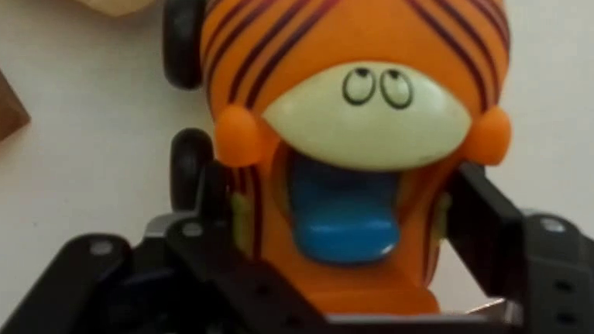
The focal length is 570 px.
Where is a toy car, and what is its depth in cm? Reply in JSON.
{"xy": [341, 44], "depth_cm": 12.2}
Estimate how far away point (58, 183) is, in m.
0.202
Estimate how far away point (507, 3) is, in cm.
22.2
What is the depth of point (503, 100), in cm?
23.3
